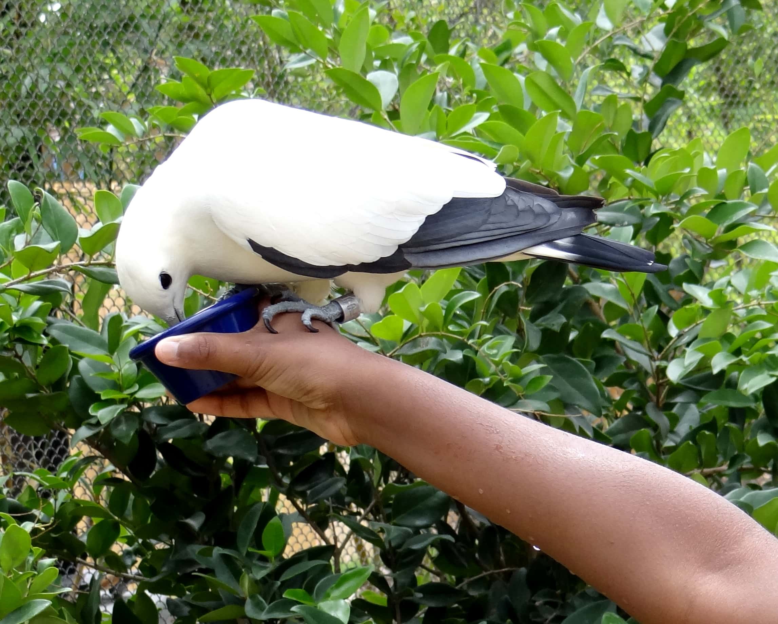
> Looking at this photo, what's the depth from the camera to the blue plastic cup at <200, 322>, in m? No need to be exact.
approximately 0.58 meters
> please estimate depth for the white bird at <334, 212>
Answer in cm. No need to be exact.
approximately 59 centimeters
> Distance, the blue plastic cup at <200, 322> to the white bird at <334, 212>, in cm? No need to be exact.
approximately 9 centimeters
